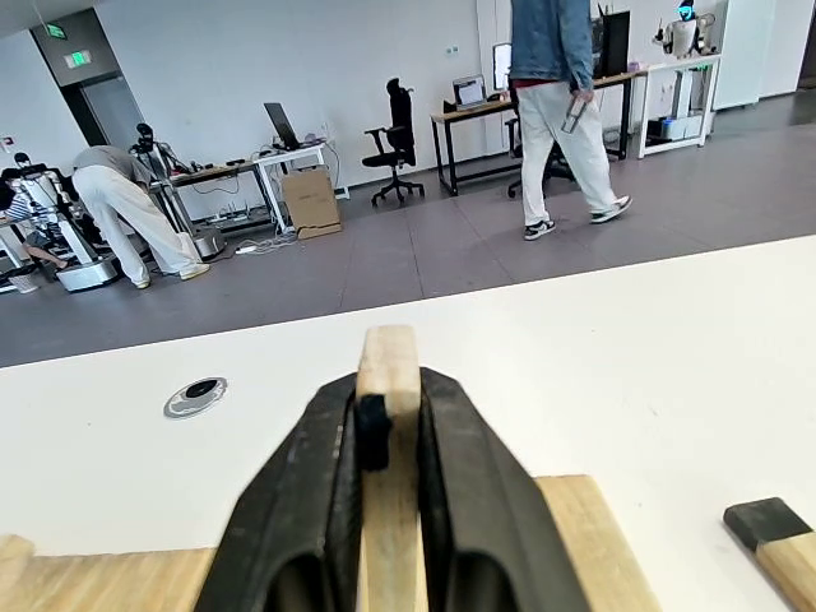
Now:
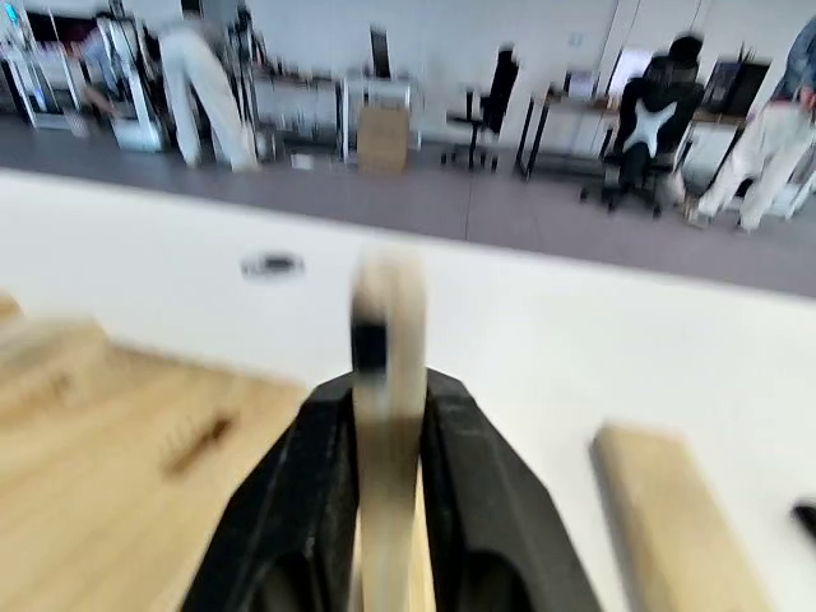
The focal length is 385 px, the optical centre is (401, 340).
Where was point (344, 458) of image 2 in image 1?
on the gripper
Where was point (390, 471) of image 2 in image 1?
on the gripper
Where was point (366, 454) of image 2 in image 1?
on the gripper
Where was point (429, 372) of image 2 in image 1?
on the gripper
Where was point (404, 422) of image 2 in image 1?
on the gripper
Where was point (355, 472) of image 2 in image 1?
on the gripper
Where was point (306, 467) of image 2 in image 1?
on the gripper
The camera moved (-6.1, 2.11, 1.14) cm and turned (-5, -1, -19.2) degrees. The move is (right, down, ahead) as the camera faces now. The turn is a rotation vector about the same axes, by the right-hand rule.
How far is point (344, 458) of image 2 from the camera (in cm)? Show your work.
Match in image 1: it moves with the camera, so can't triangulate
Depth ≈ 7.0 cm
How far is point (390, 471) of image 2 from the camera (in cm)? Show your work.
Match in image 1: it moves with the camera, so can't triangulate
Depth ≈ 7.9 cm
